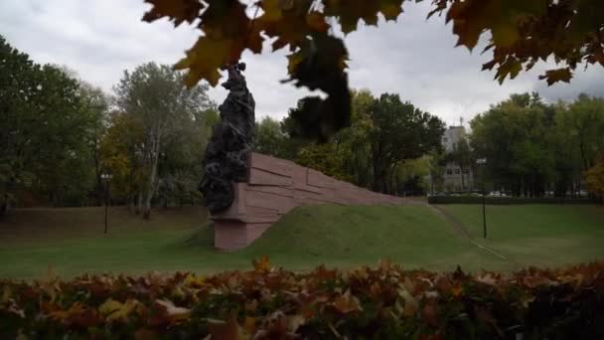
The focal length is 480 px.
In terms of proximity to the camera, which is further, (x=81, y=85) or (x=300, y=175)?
(x=81, y=85)

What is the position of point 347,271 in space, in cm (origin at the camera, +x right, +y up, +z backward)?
(35, -79, -371)

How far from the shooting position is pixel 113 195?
1645 inches

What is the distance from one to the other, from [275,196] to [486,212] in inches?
559

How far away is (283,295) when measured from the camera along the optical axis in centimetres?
295

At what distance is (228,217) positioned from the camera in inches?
715

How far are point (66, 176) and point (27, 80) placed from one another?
6751 millimetres

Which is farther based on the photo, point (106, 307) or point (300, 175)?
point (300, 175)

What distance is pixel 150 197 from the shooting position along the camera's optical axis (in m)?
36.7

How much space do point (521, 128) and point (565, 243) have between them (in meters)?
31.3

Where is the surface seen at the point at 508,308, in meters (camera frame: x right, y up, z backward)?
(1.31, -0.88, -3.02)

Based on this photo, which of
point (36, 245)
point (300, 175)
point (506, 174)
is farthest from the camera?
point (506, 174)

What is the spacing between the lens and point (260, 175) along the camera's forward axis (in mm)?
18969

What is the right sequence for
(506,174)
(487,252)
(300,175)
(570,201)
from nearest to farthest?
(487,252) → (300,175) → (570,201) → (506,174)

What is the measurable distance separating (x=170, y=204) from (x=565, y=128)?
1451 inches

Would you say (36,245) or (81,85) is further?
(81,85)

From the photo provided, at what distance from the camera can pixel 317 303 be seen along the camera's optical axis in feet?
8.21

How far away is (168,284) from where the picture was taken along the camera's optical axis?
3.37m

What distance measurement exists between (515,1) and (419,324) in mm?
1820

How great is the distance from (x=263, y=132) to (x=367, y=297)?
44382 millimetres

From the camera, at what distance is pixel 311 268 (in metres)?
14.0

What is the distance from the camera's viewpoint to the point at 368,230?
62.7 ft

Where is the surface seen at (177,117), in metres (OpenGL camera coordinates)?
(-9.32, 3.90, -35.56)
